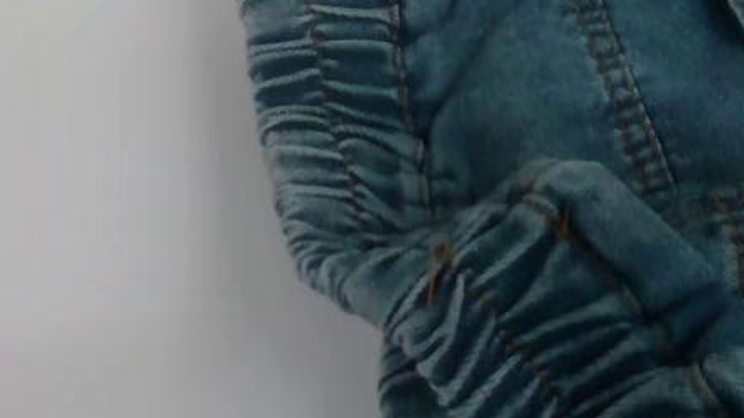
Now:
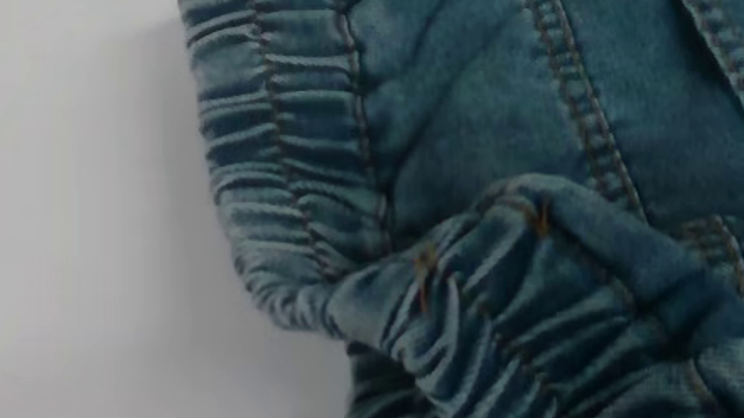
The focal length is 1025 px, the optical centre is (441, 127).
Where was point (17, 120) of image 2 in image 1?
[73, 64]
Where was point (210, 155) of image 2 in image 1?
[257, 97]
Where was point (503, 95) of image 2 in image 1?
[534, 48]
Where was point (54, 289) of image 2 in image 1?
[108, 221]
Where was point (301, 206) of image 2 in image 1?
[342, 149]
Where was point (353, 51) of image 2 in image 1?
[394, 5]
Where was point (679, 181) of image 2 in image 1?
[700, 132]
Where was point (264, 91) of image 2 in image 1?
[309, 39]
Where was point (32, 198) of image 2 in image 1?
[87, 136]
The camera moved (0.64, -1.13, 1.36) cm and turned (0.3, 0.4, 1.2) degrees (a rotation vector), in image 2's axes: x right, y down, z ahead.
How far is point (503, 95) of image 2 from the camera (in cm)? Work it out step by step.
In image 1: (534, 48)
Lens distortion: small
Corrected for the turn = (534, 48) rotated by (-0.3, -0.4, -1.2) degrees = (525, 52)
Disparity in y = 52 − 95 = -43 px
Pixels from centre = 52 − 127 = -75 px
Depth = (focal length × move down − pixels from centre × move ahead) ÷ disparity = (1025 × (-1.13) − (-75) × 1.36) ÷ (-43) = (-1158.25 − (-102)) ÷ (-43) = -1056.25 ÷ (-43) = 24.6 cm
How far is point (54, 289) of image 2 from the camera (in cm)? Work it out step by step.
In image 1: (108, 221)
Lens distortion: small
Corrected for the turn = (108, 221) rotated by (-0.3, -0.4, -1.2) degrees = (102, 234)
Disparity in y = 234 − 289 = -55 px
Pixels from centre = 234 − 127 = 107 px
Depth = (focal length × move down − pixels from centre × move ahead) ÷ disparity = (1025 × (-1.13) − 107 × 1.36) ÷ (-55) = (-1158.25 − 145.52) ÷ (-55) = -1303.77 ÷ (-55) = 23.7 cm
